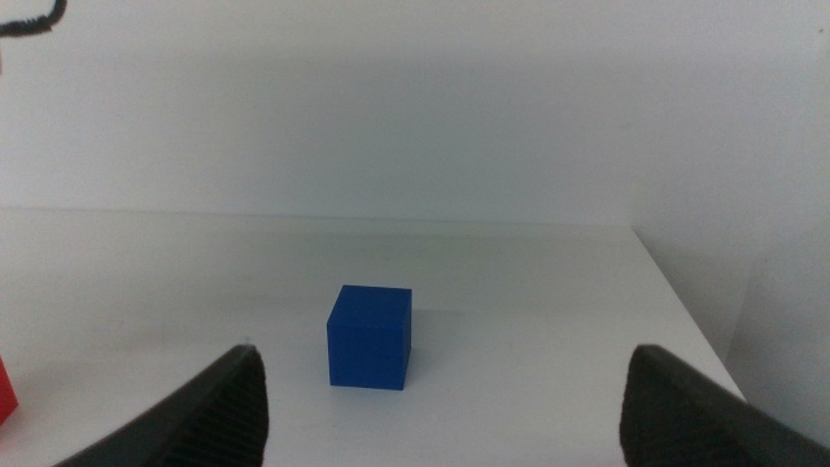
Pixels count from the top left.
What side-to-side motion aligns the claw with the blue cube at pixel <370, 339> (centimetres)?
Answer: 3.4 cm left to line up with the blue cube at pixel <370, 339>.
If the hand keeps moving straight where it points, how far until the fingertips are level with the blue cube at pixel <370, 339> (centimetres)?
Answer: It's 23.0 cm.
